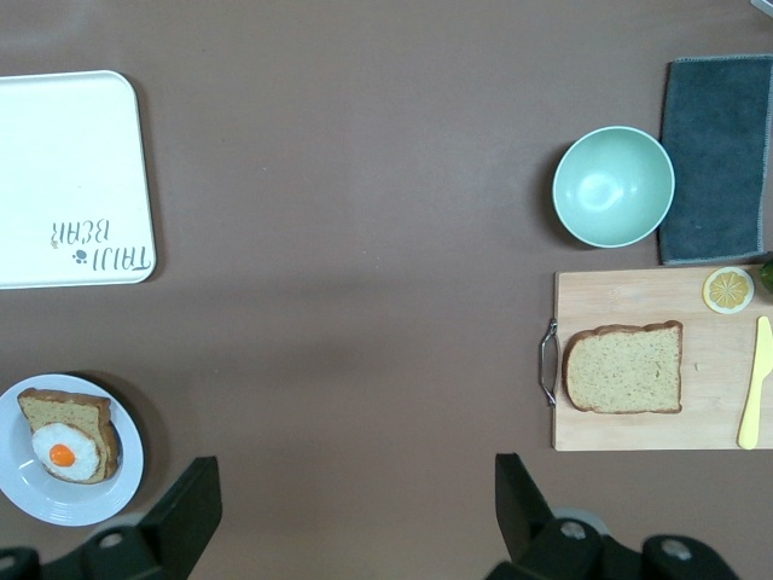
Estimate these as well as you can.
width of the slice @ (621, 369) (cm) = 15.2
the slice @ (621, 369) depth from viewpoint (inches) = 23.0
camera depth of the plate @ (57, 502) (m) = 0.647
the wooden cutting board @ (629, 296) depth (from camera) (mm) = 578
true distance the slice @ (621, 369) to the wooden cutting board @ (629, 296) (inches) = 3.6
